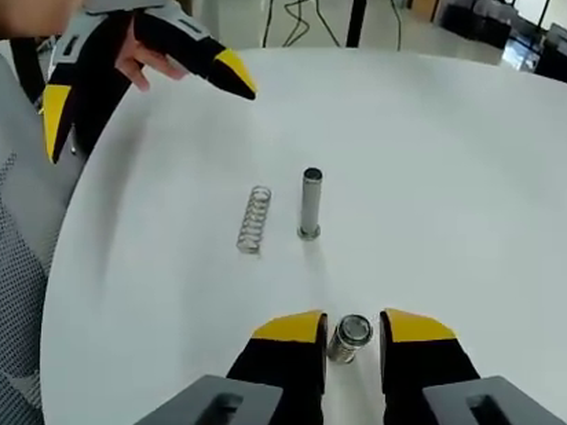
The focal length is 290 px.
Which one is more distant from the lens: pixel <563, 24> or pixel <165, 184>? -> pixel <563, 24>
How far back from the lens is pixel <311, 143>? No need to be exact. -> ~28cm
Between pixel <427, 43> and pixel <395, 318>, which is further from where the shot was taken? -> pixel <427, 43>
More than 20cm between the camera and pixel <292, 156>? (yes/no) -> yes
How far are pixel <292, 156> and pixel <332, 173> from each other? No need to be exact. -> ~4cm
